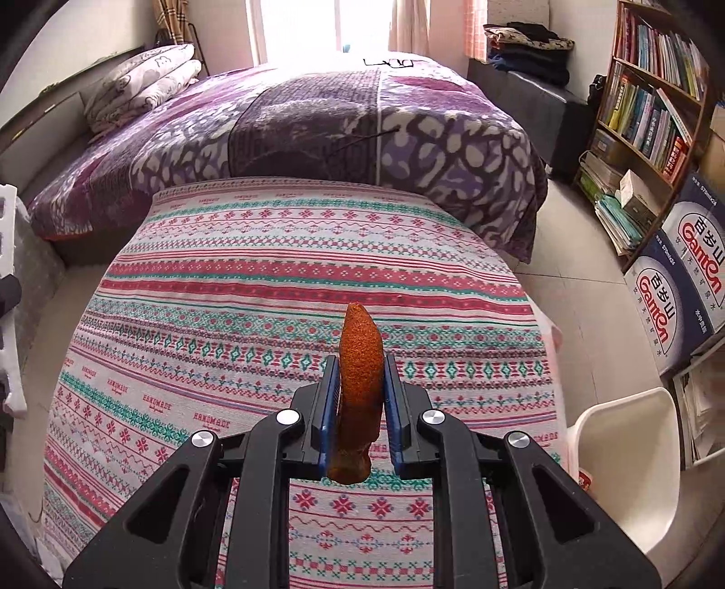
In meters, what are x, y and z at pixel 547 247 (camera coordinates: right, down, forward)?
(0.547, -0.146, 0.690)

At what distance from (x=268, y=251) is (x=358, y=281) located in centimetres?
10.8

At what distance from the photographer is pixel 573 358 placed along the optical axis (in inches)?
19.24

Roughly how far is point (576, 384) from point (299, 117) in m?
0.749

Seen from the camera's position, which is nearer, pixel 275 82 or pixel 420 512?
pixel 420 512

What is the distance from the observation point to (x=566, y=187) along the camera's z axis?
91.3 centimetres

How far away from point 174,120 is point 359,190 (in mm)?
602

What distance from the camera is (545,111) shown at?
0.787m

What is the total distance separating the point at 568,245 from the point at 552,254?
0.111 metres

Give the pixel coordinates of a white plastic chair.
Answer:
[635, 453]

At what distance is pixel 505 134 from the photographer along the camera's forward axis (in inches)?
14.34

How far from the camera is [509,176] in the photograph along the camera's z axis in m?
0.373

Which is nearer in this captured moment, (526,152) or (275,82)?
(526,152)

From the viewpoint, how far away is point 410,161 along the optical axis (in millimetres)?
398

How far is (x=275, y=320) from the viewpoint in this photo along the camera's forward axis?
0.259 m

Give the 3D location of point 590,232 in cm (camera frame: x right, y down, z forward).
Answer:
(82.7, -23.2, 74.3)

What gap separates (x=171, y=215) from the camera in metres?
0.372

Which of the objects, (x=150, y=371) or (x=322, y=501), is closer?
(x=322, y=501)
